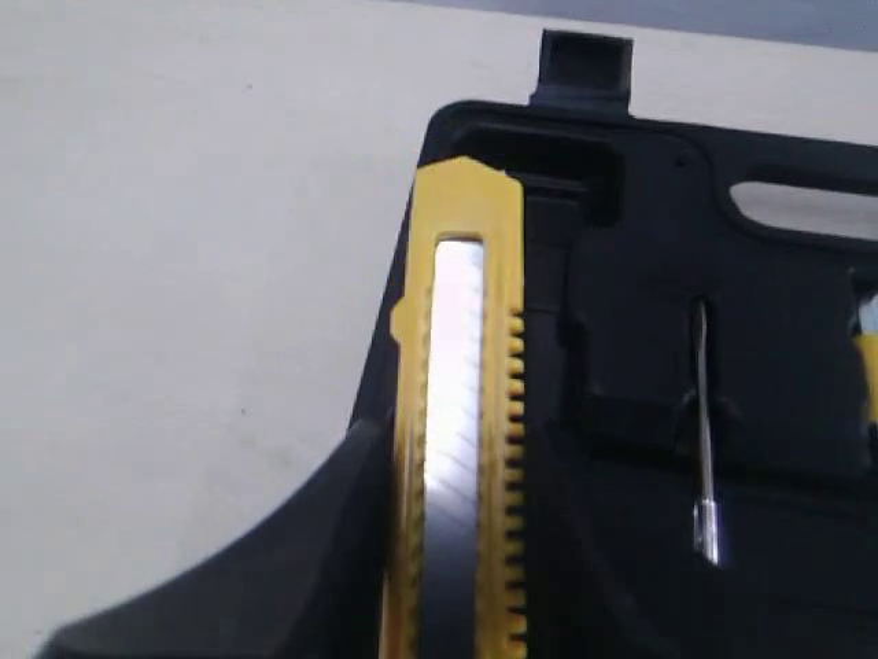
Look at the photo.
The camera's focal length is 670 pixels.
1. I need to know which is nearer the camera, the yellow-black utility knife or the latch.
The yellow-black utility knife.
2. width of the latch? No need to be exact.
31 millimetres.
